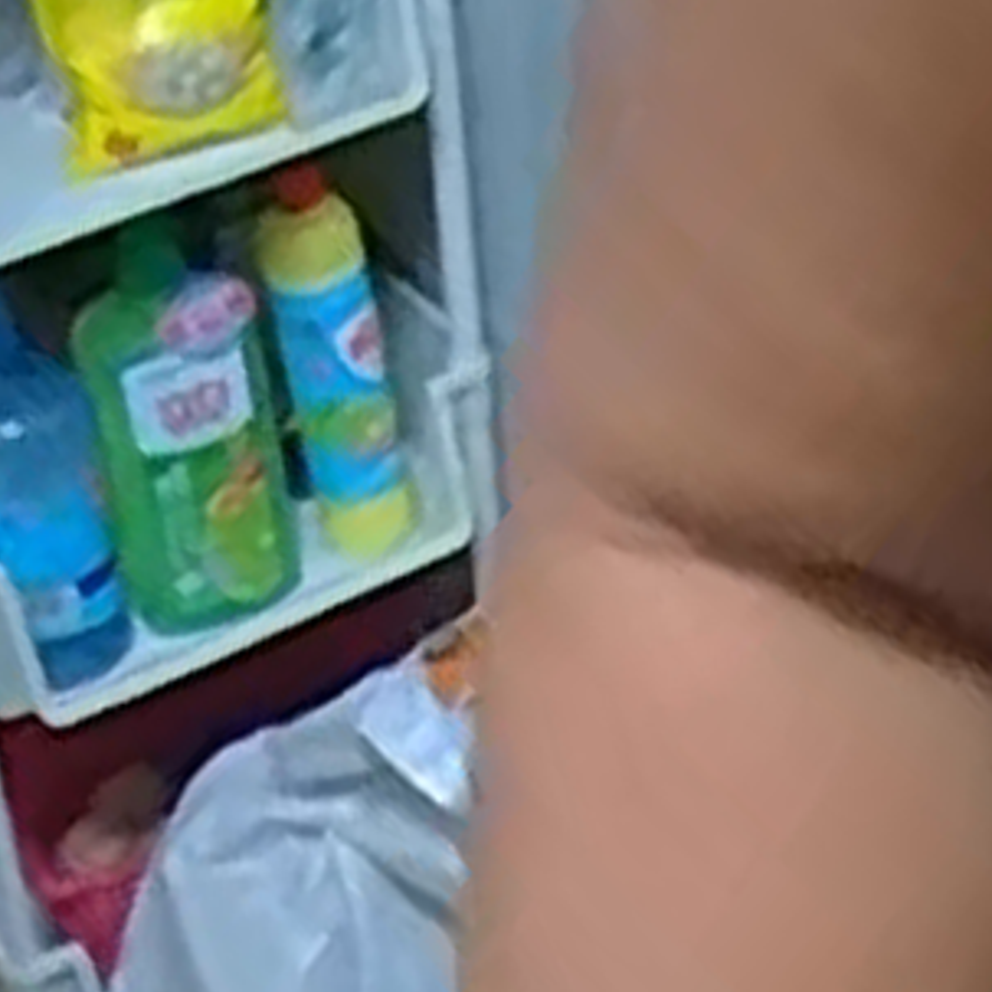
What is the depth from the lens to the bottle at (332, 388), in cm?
140.4
